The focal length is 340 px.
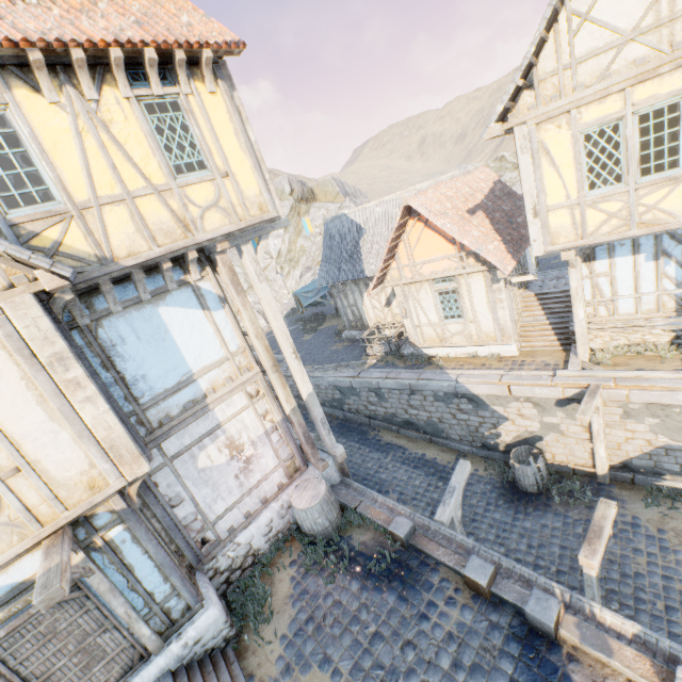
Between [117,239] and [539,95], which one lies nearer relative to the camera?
[117,239]

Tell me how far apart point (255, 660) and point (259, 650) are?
143mm

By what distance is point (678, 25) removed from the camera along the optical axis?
229 inches

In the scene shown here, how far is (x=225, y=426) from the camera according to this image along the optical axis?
7.44m

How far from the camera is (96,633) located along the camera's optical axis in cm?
531

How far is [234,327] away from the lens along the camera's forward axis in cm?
750

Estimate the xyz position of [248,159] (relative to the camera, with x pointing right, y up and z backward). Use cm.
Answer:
(-187, 369, -693)

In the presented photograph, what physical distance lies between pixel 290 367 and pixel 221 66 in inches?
249

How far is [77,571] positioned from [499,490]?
36.6 feet

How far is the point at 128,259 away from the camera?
5.58 metres

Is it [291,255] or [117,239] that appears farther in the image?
[291,255]

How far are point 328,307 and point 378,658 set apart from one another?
23.6m

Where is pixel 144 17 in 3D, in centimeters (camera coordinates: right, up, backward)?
(-332, 546, -576)

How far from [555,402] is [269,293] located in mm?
8939

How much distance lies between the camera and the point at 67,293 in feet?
16.0

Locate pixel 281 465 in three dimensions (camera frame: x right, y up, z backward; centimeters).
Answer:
(-146, -305, -839)

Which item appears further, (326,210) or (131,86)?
(326,210)

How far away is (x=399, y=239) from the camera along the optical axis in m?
12.2

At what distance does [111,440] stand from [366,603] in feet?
17.5

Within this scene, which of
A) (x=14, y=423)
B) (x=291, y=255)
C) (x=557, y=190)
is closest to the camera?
(x=14, y=423)

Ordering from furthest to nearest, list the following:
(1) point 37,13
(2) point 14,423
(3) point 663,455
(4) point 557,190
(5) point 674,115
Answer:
(3) point 663,455 → (4) point 557,190 → (5) point 674,115 → (1) point 37,13 → (2) point 14,423

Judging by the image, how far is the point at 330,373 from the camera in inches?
619

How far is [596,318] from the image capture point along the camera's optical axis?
1045 centimetres
